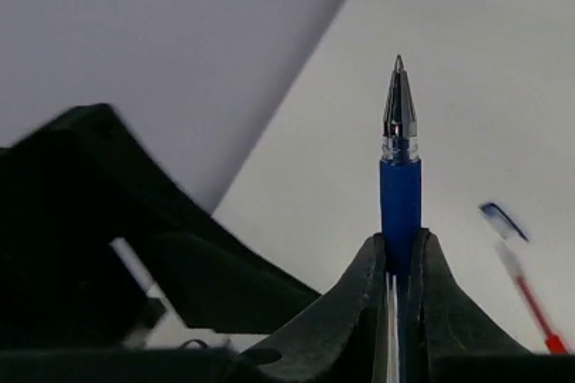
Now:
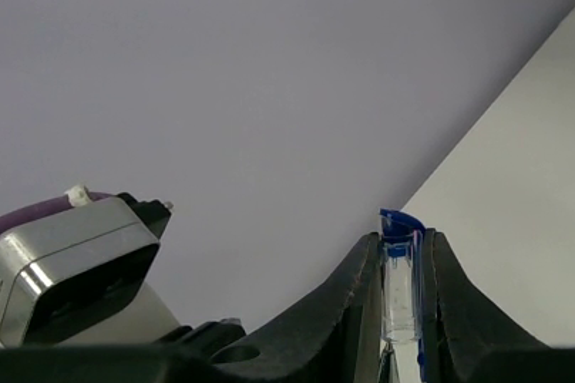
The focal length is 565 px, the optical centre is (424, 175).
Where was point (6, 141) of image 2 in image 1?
out of view
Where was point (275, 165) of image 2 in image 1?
out of view
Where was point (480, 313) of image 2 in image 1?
on the gripper
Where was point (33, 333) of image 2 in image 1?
moved
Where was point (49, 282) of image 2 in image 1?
moved
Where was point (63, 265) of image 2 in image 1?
moved
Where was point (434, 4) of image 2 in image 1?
out of view
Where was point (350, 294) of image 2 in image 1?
on the gripper
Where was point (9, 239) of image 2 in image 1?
moved
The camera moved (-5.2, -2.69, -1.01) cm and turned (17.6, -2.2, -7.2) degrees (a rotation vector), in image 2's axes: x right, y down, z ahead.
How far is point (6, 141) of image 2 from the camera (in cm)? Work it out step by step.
Same point in image 1: out of view, so can't triangulate
Estimated depth: about 50.3 cm
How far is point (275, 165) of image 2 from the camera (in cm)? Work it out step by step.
Same point in image 1: out of view, so can't triangulate
Estimated depth: about 64.1 cm
